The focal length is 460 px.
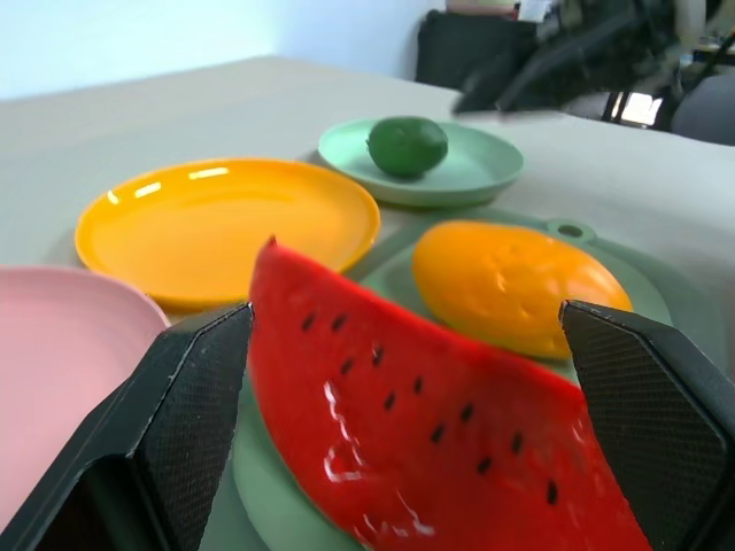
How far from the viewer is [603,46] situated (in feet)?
0.706

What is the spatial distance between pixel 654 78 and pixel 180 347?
0.261 meters

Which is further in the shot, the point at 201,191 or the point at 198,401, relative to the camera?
the point at 201,191

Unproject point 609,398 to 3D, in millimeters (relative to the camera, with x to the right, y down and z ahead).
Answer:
(45, 22, 83)

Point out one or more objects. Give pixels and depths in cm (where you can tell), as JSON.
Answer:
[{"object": "mint green plate", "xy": [482, 175]}, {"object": "small dark-green fruit", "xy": [408, 145], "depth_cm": 38.2}]

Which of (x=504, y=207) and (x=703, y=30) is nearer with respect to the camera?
(x=703, y=30)

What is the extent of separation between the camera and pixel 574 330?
0.097 m

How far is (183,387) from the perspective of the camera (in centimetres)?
6.7

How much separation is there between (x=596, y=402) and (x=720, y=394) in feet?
0.090

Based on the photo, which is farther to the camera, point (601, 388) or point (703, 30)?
point (703, 30)

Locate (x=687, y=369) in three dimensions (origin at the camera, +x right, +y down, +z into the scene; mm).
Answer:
(47, 14, 66)

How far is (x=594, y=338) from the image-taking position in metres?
0.089

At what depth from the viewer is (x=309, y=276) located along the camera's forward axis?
0.512 ft

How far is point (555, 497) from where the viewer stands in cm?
10.2

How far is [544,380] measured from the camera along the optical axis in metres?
0.112

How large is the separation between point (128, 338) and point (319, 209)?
0.588ft

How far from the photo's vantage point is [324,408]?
0.498ft

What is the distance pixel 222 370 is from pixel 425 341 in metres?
0.065
